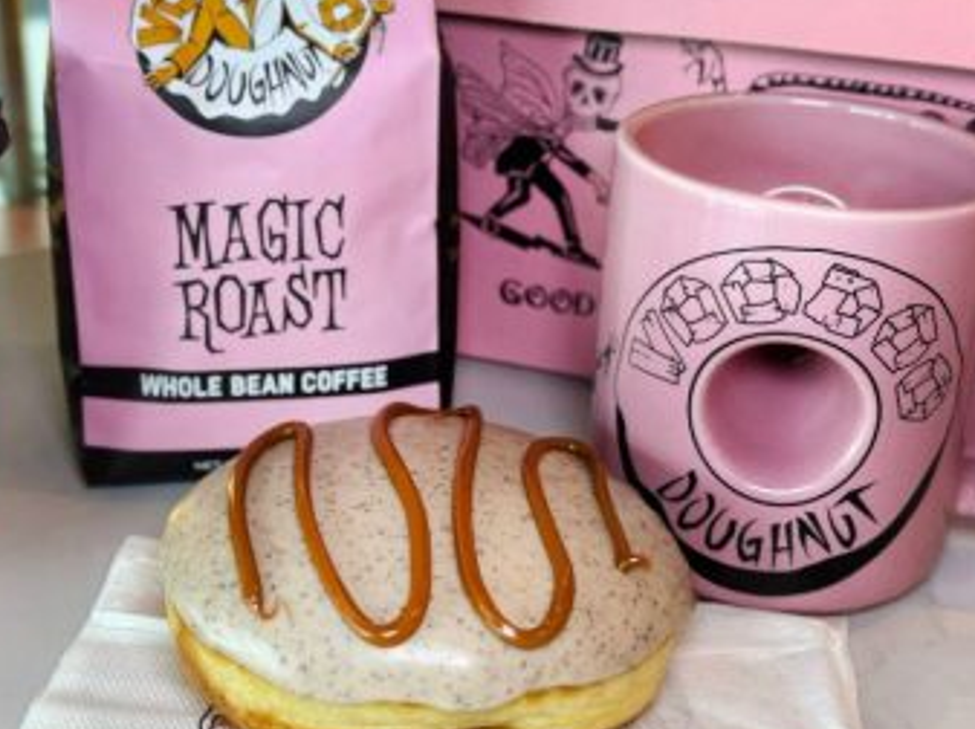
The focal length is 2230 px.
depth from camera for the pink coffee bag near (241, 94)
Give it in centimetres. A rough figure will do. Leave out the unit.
51

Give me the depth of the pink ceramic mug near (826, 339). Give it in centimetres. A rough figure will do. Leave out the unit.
47

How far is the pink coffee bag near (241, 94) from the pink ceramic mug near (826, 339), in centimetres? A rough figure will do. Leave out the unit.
15

